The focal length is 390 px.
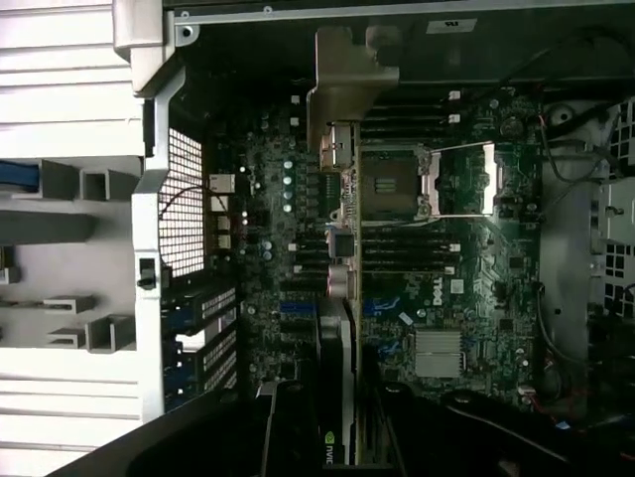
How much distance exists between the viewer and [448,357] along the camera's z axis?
0.369 metres

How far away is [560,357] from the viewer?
36.6cm

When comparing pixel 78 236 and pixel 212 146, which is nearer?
pixel 212 146

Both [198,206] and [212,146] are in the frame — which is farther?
[212,146]

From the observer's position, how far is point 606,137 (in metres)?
0.356

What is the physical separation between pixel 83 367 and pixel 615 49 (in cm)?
57.3

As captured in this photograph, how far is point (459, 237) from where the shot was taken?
0.368 meters

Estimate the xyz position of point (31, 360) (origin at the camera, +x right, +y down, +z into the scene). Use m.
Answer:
(-0.326, 0.133, 0.440)

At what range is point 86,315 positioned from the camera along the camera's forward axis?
423 mm

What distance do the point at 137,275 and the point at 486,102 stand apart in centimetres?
32.9

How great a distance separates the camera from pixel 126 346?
1.346 feet

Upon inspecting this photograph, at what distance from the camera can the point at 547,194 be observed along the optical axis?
0.362 metres

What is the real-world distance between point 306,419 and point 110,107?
1.421 feet

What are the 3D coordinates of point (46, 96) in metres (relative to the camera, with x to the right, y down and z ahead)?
(-0.297, -0.160, 0.423)

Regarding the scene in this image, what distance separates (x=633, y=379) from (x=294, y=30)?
343 mm

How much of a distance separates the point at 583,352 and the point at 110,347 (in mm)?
465

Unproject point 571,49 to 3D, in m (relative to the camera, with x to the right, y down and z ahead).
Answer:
(0.184, -0.140, 0.279)

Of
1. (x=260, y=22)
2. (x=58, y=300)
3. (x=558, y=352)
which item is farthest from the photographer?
(x=58, y=300)

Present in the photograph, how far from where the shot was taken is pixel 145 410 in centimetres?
24.4

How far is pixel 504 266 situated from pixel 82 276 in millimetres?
435

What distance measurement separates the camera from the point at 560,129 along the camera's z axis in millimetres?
364

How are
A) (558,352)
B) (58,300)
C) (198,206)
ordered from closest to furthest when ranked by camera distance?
(198,206), (558,352), (58,300)
